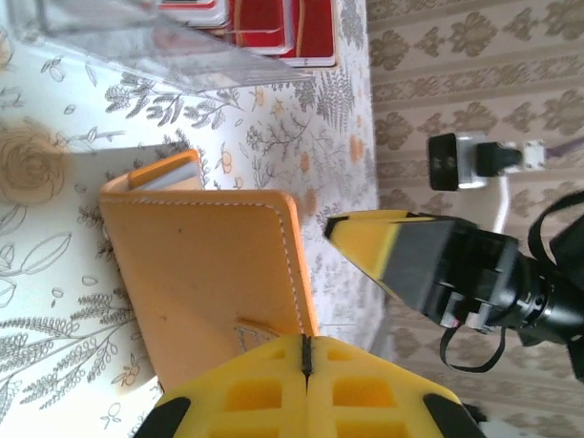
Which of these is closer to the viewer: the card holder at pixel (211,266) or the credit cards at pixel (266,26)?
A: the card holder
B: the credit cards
A
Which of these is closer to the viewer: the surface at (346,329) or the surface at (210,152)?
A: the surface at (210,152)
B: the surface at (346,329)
A
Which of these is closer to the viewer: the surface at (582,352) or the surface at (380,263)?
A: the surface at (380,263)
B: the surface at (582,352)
A
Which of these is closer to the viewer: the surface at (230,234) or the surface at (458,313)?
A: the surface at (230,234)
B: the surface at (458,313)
A
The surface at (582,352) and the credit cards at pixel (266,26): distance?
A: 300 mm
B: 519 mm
A
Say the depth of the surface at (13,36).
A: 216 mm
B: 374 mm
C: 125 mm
C
